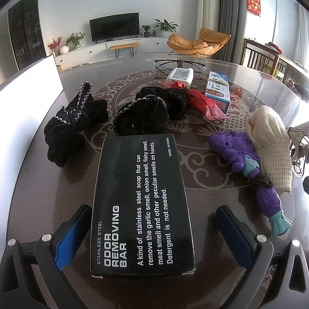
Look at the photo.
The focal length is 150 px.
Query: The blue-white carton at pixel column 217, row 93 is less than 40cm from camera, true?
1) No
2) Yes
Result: 2
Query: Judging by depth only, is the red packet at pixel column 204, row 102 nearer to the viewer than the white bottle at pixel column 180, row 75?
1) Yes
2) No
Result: 1
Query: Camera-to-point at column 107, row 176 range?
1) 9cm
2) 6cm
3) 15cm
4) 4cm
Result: 1
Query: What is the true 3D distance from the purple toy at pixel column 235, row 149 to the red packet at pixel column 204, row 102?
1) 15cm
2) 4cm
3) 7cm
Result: 3
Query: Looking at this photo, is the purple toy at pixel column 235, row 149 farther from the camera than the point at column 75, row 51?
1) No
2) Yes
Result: 1
